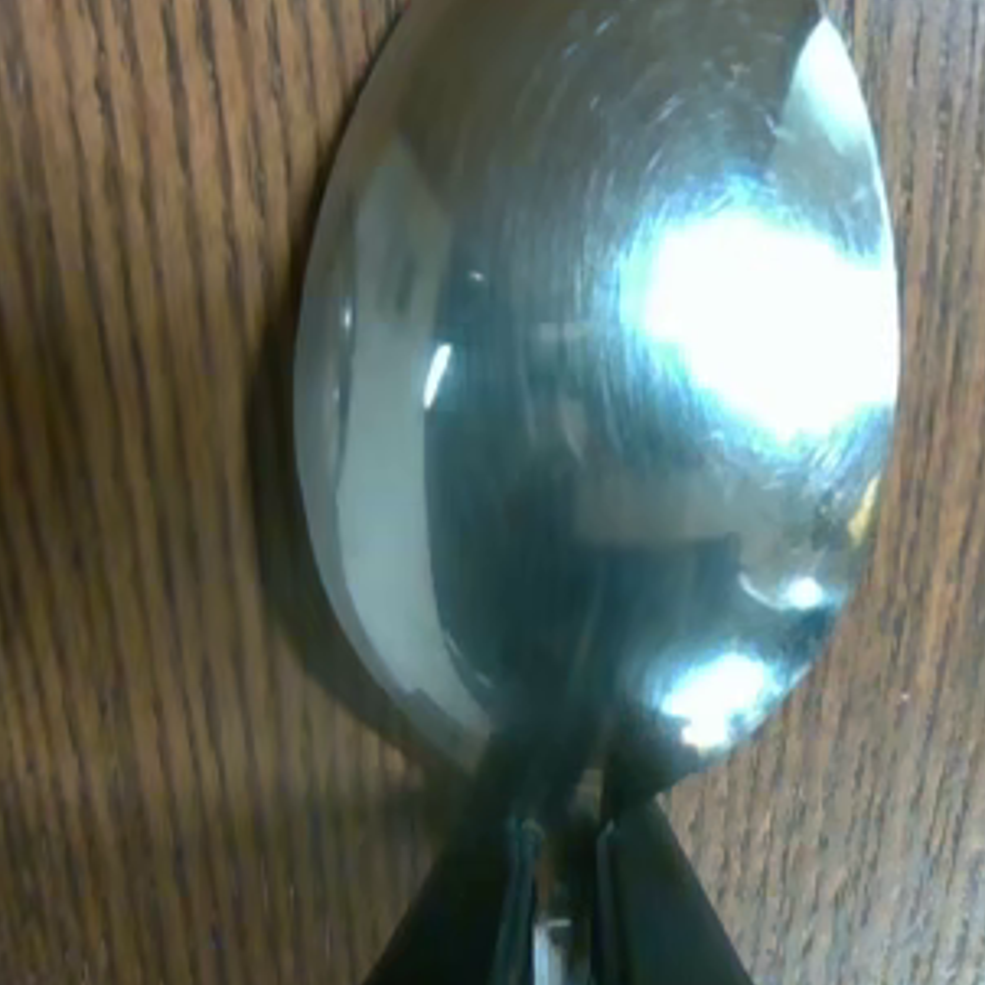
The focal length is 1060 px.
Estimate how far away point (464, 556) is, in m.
0.083
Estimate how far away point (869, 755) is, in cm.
9.8
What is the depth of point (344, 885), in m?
0.100
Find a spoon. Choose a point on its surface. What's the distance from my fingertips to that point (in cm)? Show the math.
Where the fingertips would meet: pixel (555, 825), depth ~ 9.5 cm
Spoon: pixel (601, 363), depth ~ 7.9 cm
Forward = object depth - fingertip depth = 7.9 - 9.5 = -1.6 cm
Right of the fingertips ~ 0.3 cm
Down from the fingertips ~ -4.0 cm
Straight-line distance = sqrt(forward**2 + right**2 + down**2) = sqrt((-1.6)**2 + 0.3**2 + (-4.0)**2) = 4.3 cm
